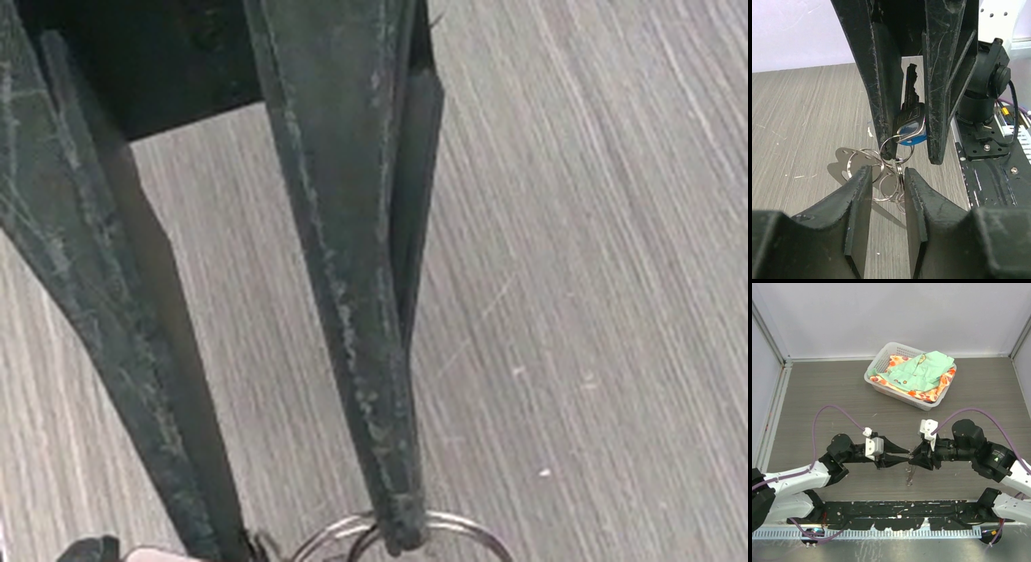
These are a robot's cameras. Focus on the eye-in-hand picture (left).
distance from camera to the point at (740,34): 0.438 m.
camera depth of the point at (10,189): 0.134 m.
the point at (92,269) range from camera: 0.138 m.
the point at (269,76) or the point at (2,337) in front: The point at (269,76).
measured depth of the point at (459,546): 0.359 m.
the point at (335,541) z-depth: 0.355 m.
